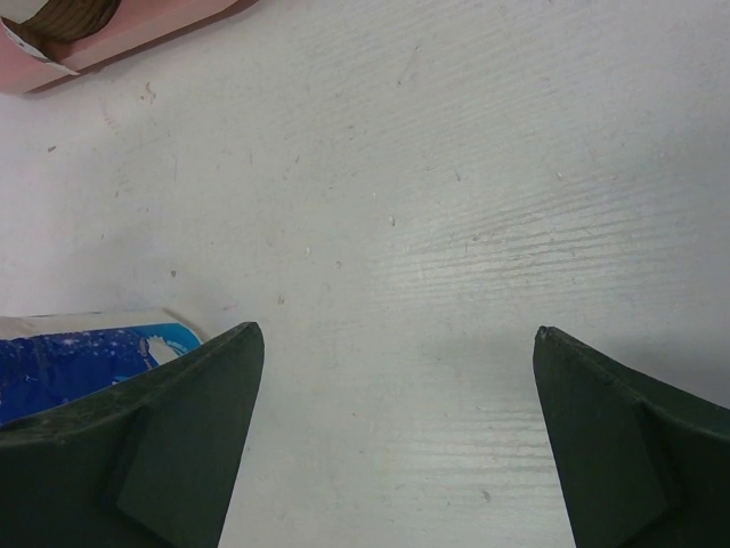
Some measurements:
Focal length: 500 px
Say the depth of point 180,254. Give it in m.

0.328

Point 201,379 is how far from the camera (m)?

0.107

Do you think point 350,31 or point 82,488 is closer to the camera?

point 82,488

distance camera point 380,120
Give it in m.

0.247

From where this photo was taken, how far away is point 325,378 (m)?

0.262

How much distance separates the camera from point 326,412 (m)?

0.260

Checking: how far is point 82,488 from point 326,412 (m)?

0.196

